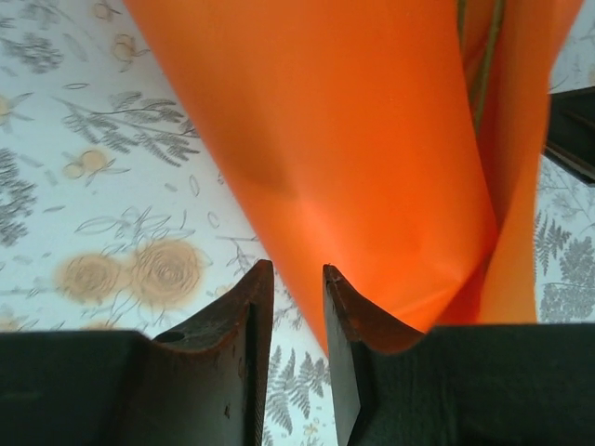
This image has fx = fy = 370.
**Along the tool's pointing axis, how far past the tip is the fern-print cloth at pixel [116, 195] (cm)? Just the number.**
6.2

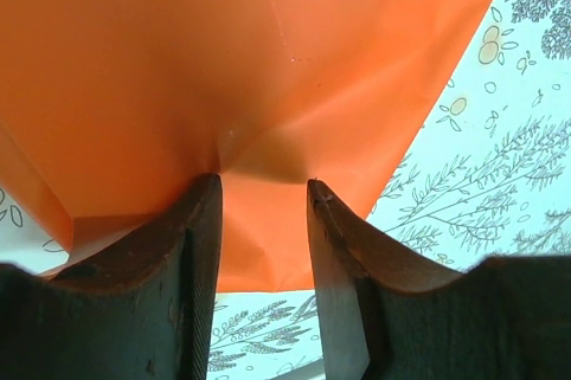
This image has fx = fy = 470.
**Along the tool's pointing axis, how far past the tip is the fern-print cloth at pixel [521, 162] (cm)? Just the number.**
5.8

